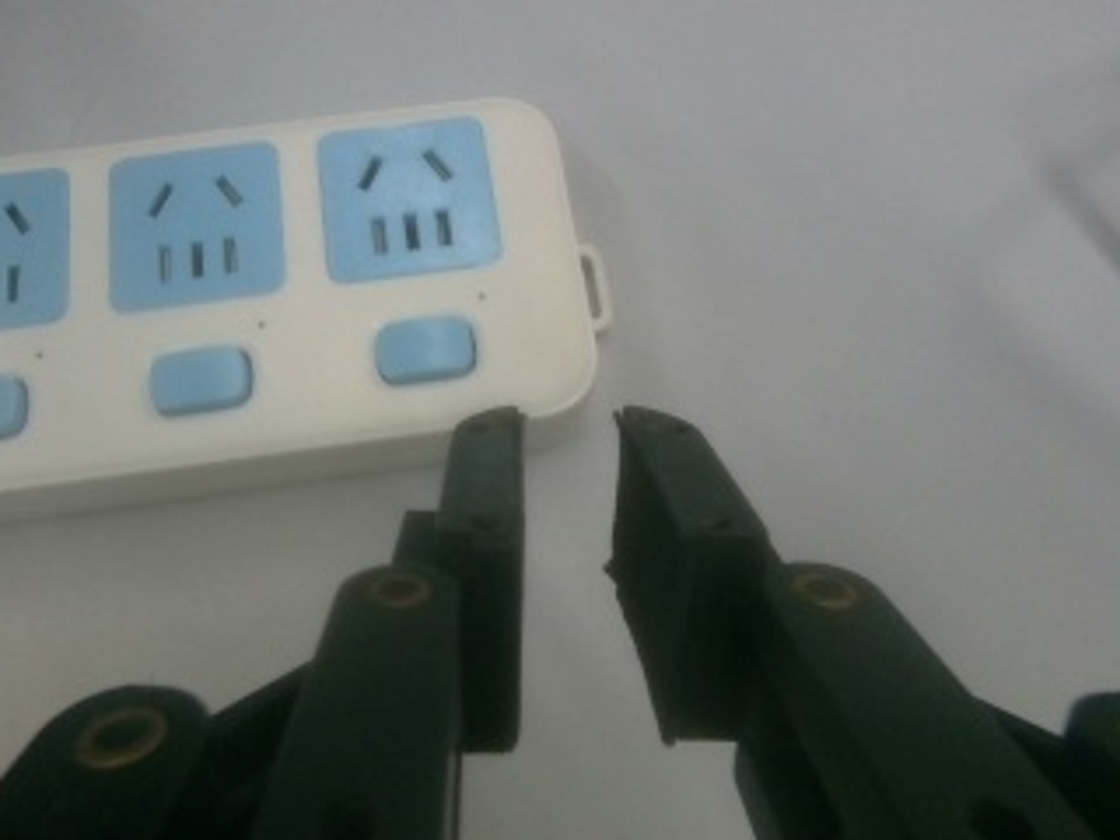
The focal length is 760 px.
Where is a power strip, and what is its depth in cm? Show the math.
Location: (201, 313)
Edges: (152, 140), (195, 494)
Apparent span = √((195 - 152)² + (494 - 140)²) = 357 px
Actual span ≈ 7.3 cm
Depth = focal length · actual span / apparent span = 760 · 7.3 / 357 = 15.5 cm
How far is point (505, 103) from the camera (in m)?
0.157
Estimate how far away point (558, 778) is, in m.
0.151
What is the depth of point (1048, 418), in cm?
17.1
